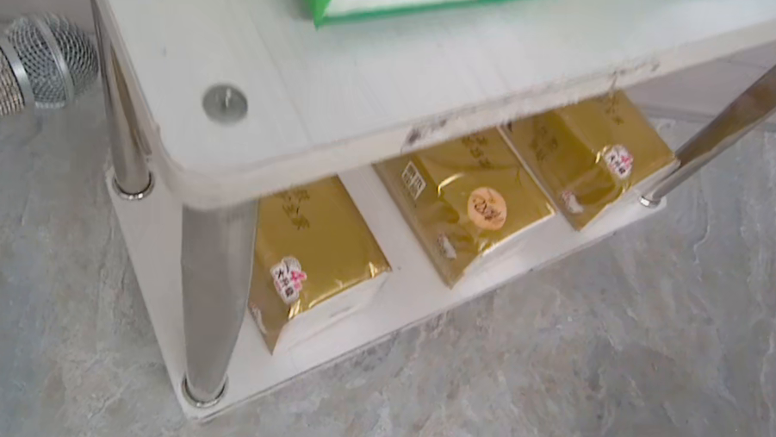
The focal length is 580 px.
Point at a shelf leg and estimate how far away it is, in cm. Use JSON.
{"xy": [216, 235], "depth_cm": 19.9}
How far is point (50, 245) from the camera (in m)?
0.469
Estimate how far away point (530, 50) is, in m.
0.195
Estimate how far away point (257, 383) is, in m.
0.402
